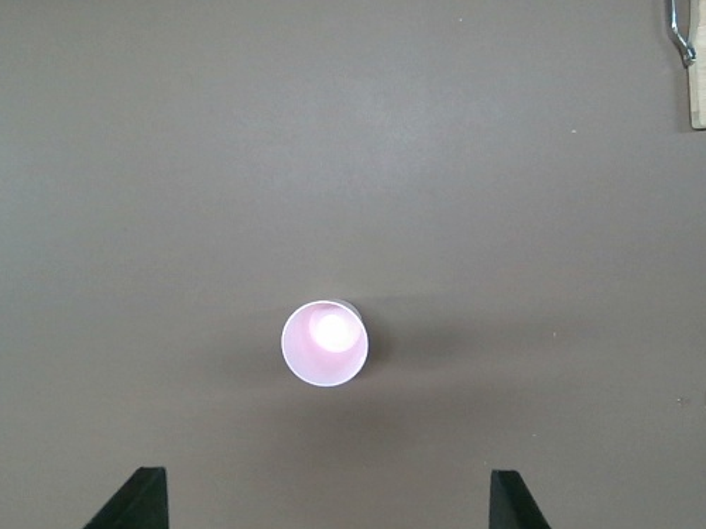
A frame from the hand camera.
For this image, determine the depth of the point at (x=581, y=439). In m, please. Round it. 0.55m
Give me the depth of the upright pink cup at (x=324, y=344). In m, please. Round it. 0.56m
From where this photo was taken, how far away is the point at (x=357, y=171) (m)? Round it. 0.54m
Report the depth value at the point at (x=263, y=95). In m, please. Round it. 0.54m
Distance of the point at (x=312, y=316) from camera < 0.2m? No
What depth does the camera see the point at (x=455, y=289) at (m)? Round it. 0.55m
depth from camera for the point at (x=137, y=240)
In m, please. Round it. 0.57m
